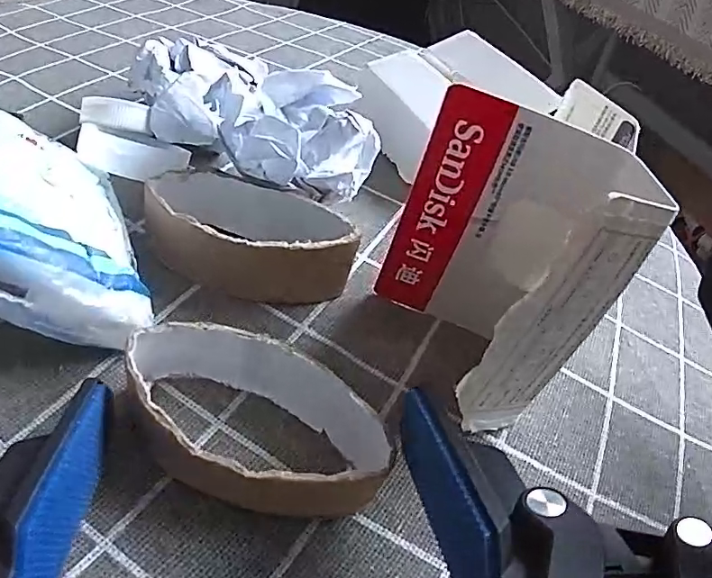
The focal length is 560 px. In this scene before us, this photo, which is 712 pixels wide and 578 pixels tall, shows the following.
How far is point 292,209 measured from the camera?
0.541 ft

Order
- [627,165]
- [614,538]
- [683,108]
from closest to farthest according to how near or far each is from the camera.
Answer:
1. [614,538]
2. [627,165]
3. [683,108]

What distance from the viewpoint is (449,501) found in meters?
0.090

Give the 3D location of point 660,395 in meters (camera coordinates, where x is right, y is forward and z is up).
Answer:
(0.110, 0.174, -0.039)

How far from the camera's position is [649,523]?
0.134m

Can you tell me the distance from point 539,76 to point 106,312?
145.8 centimetres

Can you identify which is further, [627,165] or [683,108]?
[683,108]

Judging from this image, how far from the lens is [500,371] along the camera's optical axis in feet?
0.415

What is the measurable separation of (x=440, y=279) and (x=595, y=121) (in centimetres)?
6.7

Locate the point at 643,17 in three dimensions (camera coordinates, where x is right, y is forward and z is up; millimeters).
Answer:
(445, 668, 380)

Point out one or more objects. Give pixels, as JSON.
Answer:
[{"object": "torn cardboard tape ring", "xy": [260, 418]}]

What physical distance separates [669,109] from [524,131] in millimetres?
1034

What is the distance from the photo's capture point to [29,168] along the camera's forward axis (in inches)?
4.70

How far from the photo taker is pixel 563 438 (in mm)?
151

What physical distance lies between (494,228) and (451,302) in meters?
0.031

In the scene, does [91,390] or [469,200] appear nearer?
[91,390]

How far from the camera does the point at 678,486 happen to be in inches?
5.74

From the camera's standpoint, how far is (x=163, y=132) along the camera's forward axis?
0.189 meters
